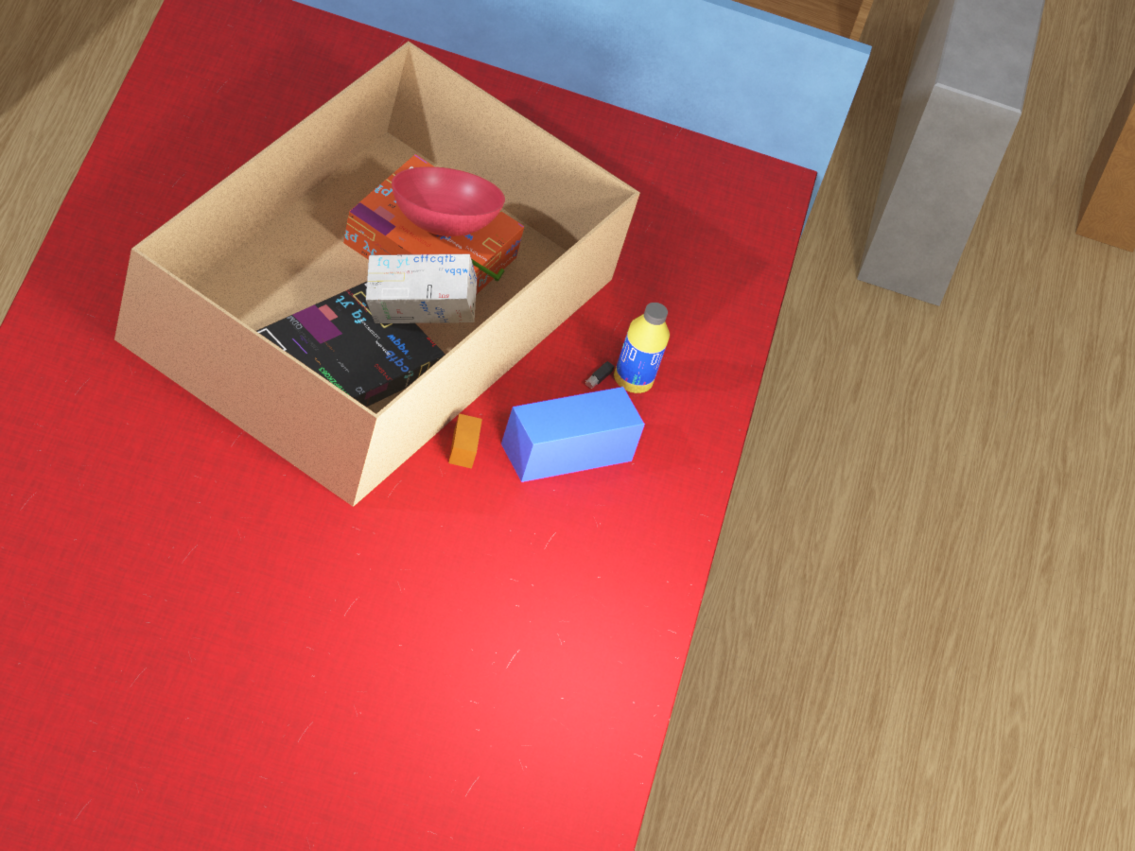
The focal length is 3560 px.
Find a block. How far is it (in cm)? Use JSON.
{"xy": [465, 441], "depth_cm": 464.4}
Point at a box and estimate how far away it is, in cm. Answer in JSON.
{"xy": [572, 434], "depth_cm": 463.5}
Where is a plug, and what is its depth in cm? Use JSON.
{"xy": [600, 374], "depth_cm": 480.9}
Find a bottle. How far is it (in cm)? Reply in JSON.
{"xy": [643, 350], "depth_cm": 475.9}
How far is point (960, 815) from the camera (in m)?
5.461
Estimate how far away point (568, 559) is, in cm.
458.8
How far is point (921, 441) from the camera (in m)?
5.993
